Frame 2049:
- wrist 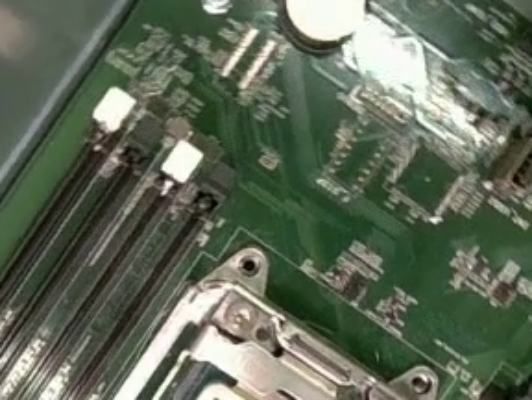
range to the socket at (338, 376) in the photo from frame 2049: 190 mm.
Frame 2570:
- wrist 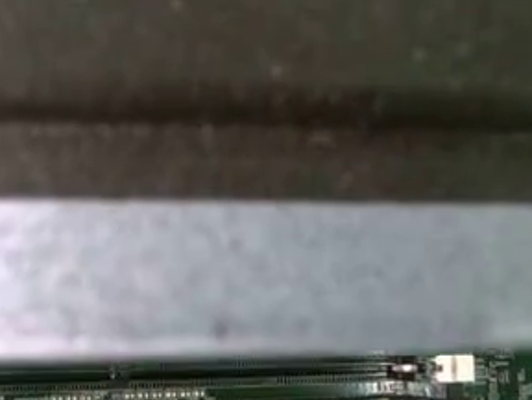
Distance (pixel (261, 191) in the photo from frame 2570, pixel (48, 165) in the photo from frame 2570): 9 mm.
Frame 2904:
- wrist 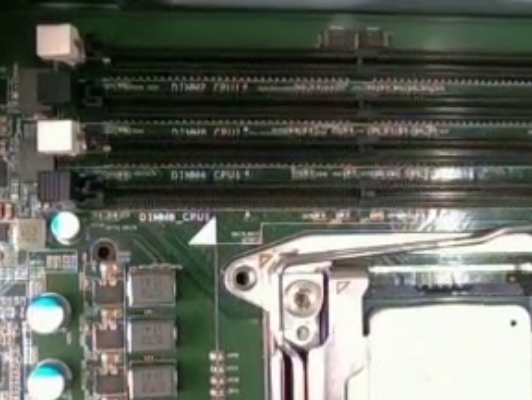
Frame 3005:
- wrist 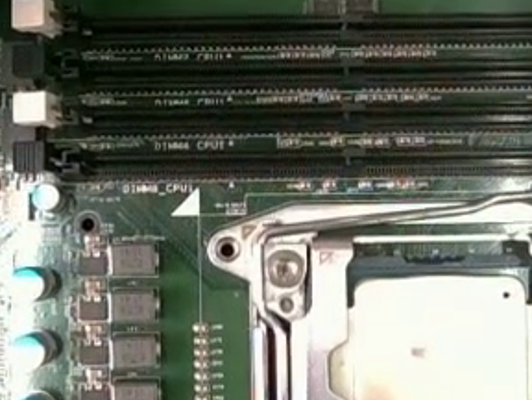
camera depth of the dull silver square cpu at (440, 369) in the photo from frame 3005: 164 mm.
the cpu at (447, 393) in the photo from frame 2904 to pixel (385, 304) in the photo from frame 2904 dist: 25 mm.
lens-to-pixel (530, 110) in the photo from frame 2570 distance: 35 mm.
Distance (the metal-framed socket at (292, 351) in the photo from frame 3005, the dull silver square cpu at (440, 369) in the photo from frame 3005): 33 mm.
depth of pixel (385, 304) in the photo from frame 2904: 170 mm.
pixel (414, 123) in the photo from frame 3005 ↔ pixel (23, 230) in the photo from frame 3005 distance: 95 mm.
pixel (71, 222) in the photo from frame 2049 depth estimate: 186 mm.
